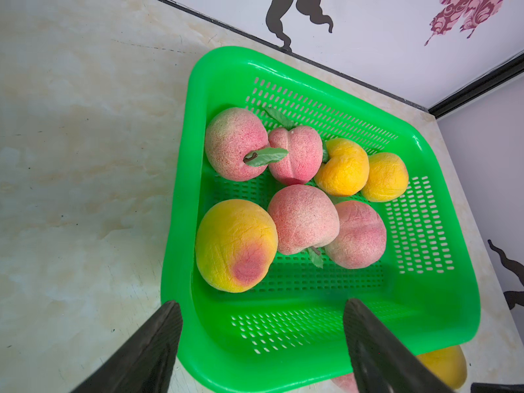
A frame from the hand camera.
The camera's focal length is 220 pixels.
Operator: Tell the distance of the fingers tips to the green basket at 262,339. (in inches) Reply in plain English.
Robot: Straight-line range from the fingertips to the green basket: 3.6 inches.
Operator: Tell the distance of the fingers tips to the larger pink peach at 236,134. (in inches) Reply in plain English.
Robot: Straight-line range from the fingertips to the larger pink peach at 236,134: 6.0 inches.
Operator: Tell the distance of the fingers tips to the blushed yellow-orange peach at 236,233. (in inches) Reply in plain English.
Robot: Straight-line range from the fingertips to the blushed yellow-orange peach at 236,233: 3.1 inches.
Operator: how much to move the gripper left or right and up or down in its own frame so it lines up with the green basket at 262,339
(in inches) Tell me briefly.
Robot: Shift 0.1 inches to the right and 3.3 inches down.
